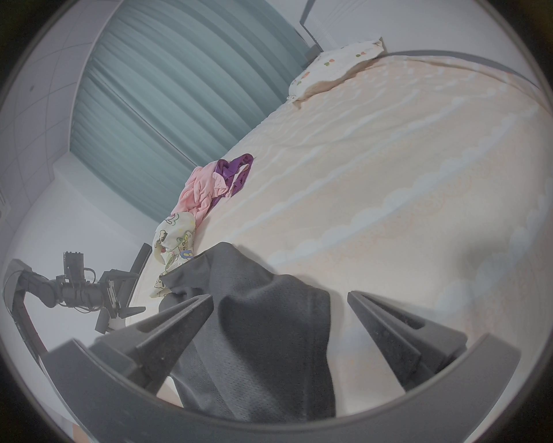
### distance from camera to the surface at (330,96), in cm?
Roughly 34 centimeters from the viewpoint.

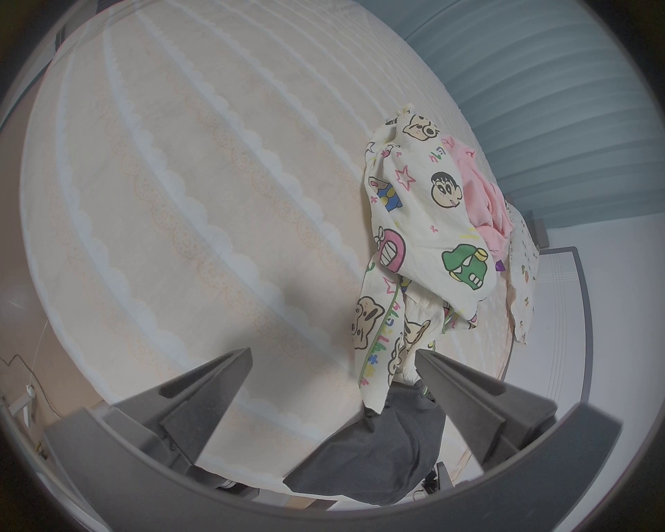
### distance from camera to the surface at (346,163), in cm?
Roughly 18 centimeters from the viewpoint.

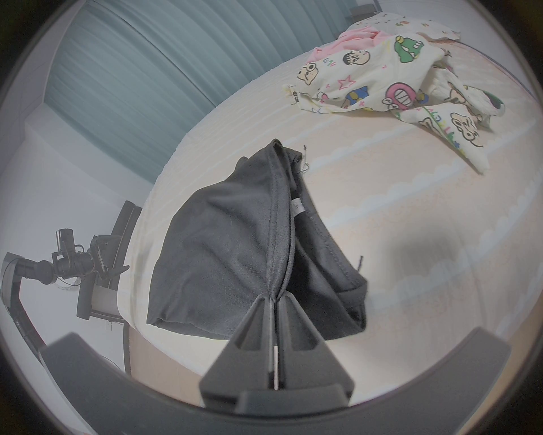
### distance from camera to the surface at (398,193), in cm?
Roughly 10 centimeters from the viewpoint.

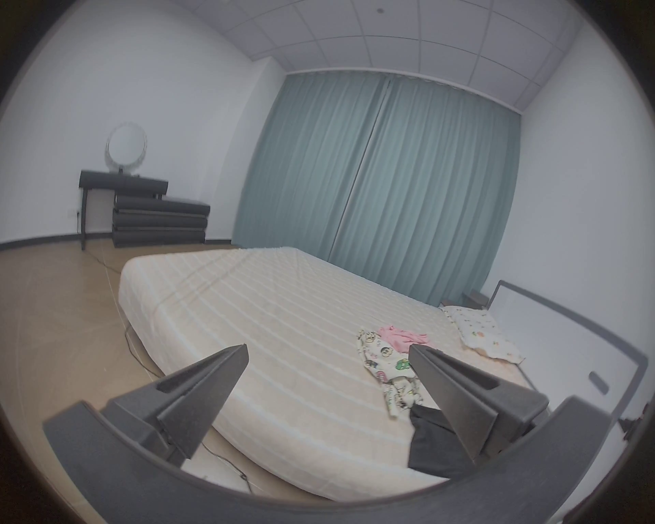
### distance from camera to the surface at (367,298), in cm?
Roughly 113 centimeters from the viewpoint.

